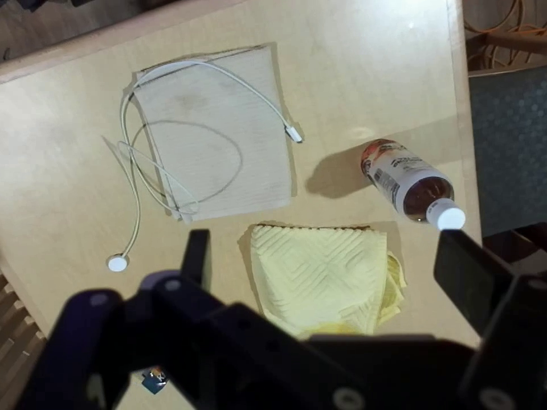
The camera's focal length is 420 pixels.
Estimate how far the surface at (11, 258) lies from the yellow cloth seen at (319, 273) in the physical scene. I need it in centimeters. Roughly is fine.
Approximately 48 cm.
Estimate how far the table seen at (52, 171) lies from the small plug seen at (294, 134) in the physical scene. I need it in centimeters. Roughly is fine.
Approximately 35 cm.
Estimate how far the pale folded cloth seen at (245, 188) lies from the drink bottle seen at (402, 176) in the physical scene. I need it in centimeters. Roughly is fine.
Approximately 22 cm.
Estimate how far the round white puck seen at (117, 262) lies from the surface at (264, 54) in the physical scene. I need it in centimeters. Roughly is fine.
Approximately 38 cm.
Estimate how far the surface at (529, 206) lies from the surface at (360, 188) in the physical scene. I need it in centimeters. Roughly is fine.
Approximately 63 cm.
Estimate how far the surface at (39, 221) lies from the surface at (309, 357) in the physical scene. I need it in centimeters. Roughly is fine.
Approximately 64 cm.
